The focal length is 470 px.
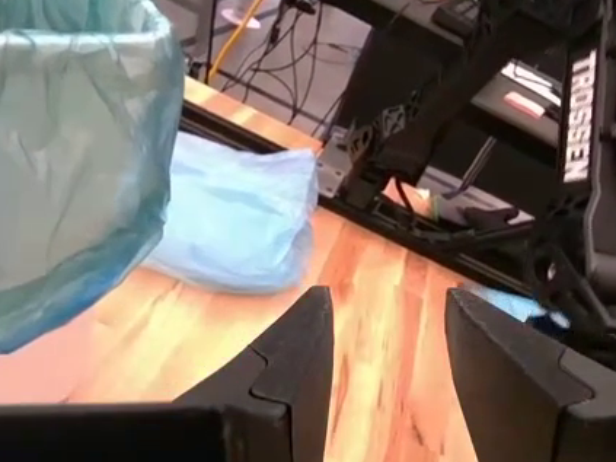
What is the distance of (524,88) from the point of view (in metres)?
1.015

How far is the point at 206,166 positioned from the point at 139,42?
37.9 centimetres

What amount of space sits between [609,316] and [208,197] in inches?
15.77

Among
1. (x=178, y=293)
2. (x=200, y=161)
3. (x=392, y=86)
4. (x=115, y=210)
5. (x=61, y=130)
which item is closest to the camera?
(x=61, y=130)

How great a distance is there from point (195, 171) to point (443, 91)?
0.981 feet

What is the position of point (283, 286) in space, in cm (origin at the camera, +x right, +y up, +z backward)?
(-2.5, -5.8, -49.6)

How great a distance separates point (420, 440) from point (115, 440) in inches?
17.94

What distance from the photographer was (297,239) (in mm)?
522

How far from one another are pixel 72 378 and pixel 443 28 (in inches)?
31.10

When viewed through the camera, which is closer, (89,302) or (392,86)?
(89,302)

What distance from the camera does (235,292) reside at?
50.1cm

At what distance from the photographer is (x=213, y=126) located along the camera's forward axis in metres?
0.725

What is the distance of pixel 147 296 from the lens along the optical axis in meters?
0.469

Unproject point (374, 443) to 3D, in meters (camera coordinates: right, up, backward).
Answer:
(0.061, -0.192, -0.421)

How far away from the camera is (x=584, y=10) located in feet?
1.138

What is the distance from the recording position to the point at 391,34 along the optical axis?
87.9 cm

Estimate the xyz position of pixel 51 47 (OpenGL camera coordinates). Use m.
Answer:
(-0.091, 0.066, -0.176)

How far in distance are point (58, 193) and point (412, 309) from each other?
45.0cm

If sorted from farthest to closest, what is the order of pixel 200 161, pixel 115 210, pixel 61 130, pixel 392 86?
pixel 392 86, pixel 200 161, pixel 115 210, pixel 61 130

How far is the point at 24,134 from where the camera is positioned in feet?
0.598

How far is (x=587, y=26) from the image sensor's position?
34.3 centimetres

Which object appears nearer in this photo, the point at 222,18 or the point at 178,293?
the point at 178,293

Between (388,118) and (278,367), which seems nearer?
(278,367)
